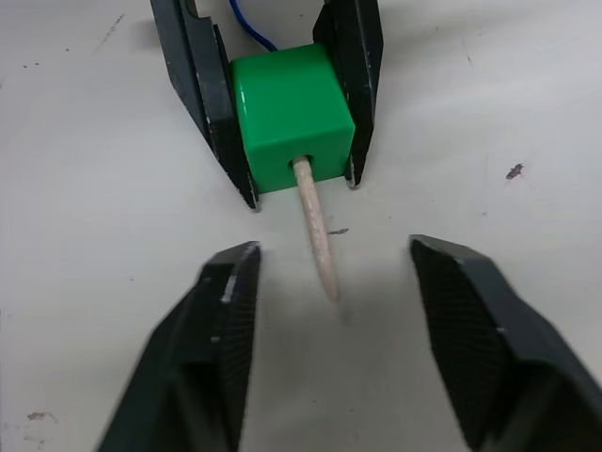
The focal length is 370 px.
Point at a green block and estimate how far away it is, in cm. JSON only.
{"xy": [292, 105], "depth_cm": 9.9}
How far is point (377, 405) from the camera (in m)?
0.092
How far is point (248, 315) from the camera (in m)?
0.090
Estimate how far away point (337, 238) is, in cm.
11.0
